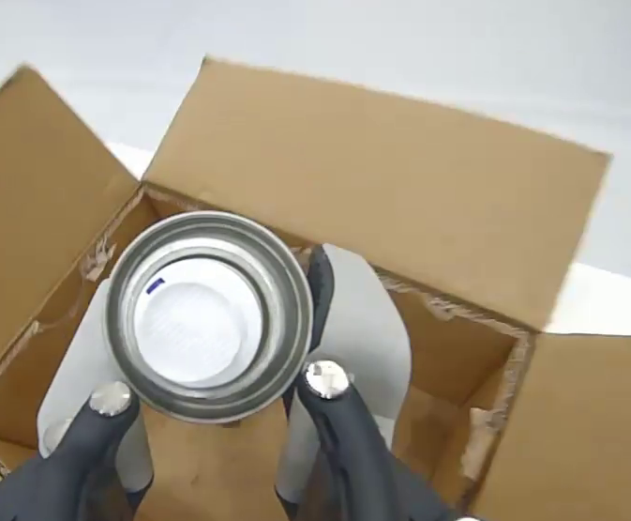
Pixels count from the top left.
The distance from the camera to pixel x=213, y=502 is 369 mm.
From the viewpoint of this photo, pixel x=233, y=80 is 364 mm away.
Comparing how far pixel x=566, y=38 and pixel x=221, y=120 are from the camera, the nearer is pixel x=221, y=120.
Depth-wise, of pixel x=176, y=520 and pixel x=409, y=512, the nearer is pixel x=409, y=512.
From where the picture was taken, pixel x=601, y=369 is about 249 mm away.
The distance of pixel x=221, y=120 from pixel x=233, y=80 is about 38 mm.
